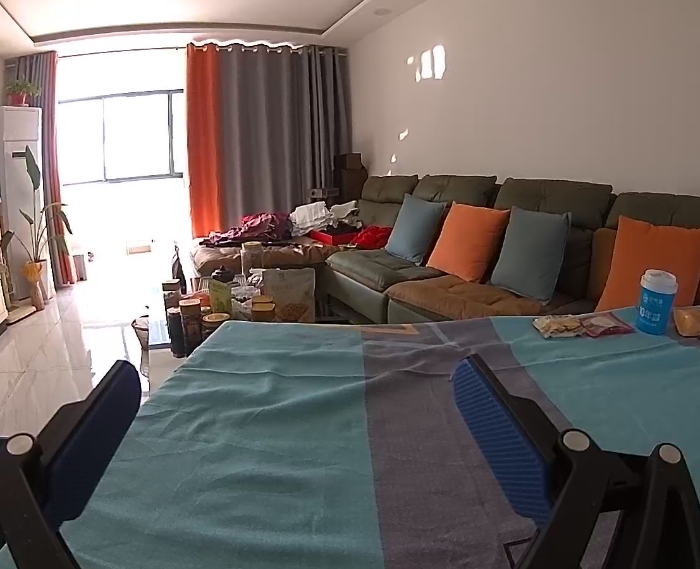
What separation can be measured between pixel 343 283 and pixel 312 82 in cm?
246.1

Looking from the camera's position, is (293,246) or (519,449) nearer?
(519,449)

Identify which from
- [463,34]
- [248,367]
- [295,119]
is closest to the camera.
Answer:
[248,367]

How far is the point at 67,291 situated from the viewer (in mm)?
2864

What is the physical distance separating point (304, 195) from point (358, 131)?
86.6 cm

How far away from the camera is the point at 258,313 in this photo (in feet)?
3.48

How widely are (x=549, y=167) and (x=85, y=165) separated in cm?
402.9

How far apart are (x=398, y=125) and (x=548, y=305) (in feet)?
7.53

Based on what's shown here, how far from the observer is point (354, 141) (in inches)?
152.95

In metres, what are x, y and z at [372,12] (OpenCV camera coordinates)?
(0.269, -2.288, 2.726)

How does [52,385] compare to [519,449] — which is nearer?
[519,449]

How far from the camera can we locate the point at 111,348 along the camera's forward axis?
194.7 centimetres

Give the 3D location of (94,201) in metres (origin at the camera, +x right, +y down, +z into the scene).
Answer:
(-2.617, -0.823, 3.323)

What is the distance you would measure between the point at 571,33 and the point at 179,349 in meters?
2.33

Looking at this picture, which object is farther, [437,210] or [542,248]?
[437,210]

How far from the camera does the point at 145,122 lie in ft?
11.01

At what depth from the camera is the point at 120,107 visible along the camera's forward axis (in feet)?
10.39

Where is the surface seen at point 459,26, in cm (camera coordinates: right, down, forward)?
(83.9, -177.3, 223.5)

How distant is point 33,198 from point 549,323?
3.52m

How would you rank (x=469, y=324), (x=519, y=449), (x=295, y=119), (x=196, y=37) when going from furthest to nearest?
1. (x=295, y=119)
2. (x=196, y=37)
3. (x=469, y=324)
4. (x=519, y=449)

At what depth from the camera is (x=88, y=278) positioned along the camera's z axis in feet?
10.75

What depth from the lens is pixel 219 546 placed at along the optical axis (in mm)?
164

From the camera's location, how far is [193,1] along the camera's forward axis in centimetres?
228.0
